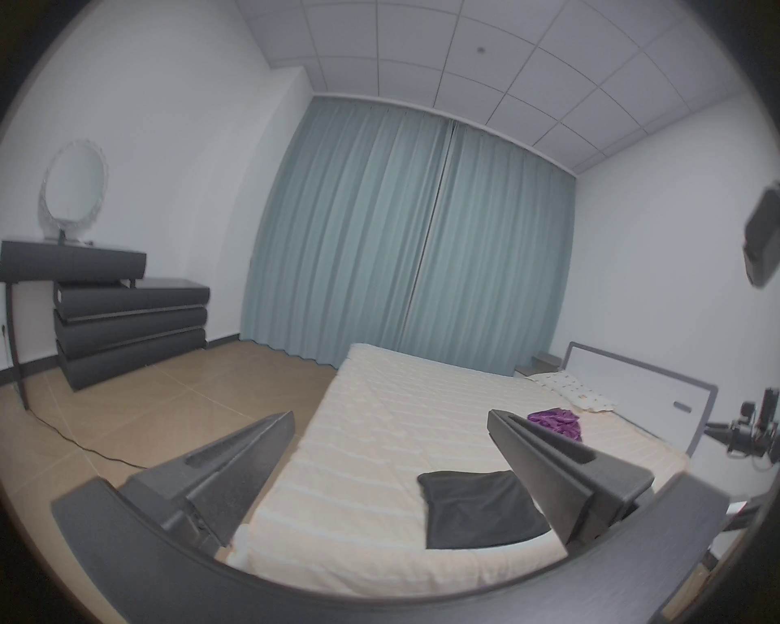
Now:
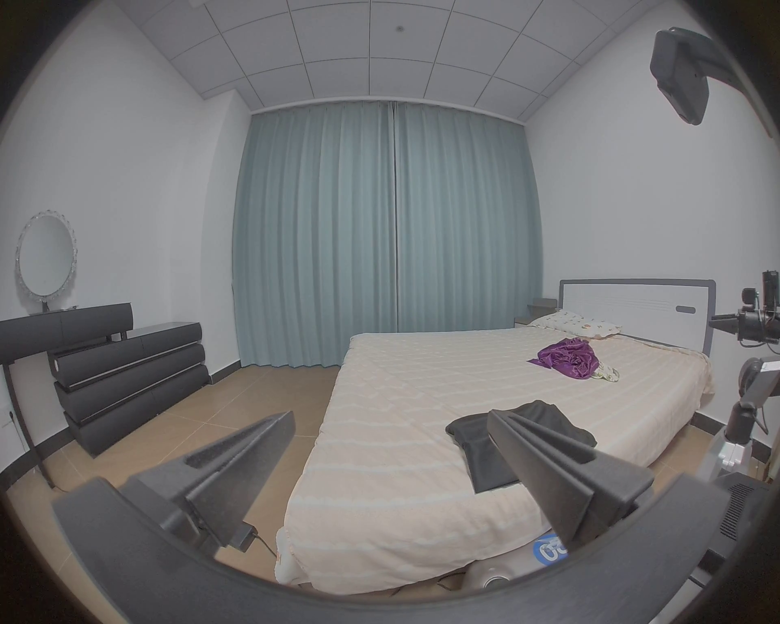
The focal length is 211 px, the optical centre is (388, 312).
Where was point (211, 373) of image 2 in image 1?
[208, 339]
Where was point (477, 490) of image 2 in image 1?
[428, 546]
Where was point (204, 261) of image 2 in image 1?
[230, 229]
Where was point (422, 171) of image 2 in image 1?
[465, 198]
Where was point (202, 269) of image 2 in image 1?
[226, 237]
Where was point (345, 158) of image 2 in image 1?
[394, 165]
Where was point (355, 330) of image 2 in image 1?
[358, 337]
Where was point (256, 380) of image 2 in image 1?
[249, 357]
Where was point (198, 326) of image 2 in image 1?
[207, 290]
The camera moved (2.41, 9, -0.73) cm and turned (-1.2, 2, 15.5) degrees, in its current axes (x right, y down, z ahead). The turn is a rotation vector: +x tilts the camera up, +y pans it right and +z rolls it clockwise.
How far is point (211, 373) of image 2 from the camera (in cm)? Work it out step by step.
In image 1: (208, 339)
Lens distortion: too large to triangulate
Depth by eye ≈ 147.3 cm
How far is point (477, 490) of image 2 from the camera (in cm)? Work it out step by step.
In image 1: (428, 546)
Lens distortion: too large to triangulate
Depth by eye ≈ 27.4 cm
